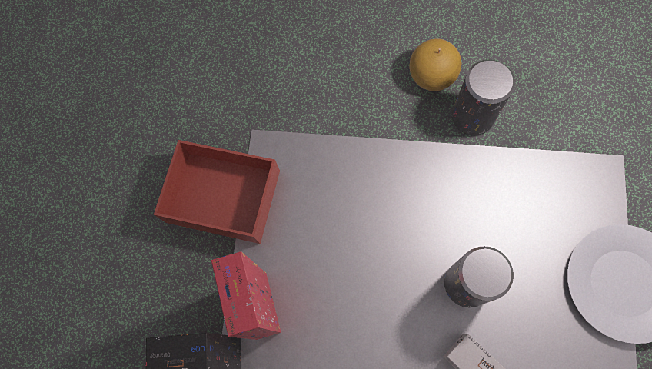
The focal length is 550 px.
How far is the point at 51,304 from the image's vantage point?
80.2 centimetres

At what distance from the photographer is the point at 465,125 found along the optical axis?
0.817 m

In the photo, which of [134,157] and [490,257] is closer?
[490,257]

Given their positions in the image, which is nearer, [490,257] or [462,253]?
[490,257]

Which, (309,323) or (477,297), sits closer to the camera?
(477,297)

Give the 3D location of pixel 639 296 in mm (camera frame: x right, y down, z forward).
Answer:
(433, 155, 755)

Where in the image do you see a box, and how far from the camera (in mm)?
(245, 297), 608 mm

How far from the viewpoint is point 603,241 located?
77.2cm

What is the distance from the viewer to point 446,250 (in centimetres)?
79.2

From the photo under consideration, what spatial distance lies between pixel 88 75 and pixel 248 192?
13.74 inches

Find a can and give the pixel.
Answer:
(479, 277)

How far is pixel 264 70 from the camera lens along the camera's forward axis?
89.6 centimetres

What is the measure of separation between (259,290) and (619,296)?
1.626ft

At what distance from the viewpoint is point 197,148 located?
81.7 cm

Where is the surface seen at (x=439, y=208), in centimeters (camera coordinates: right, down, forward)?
(16.8, 3.6, 81.0)

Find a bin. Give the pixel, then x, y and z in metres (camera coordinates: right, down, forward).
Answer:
[218, 191], at (-0.164, 0.011, 0.834)

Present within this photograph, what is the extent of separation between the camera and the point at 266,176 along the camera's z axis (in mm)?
837

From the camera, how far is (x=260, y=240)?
80.3cm

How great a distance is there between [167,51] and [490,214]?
58.4cm

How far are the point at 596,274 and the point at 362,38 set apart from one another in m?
0.506

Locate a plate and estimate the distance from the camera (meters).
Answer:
(614, 281), 0.763 meters
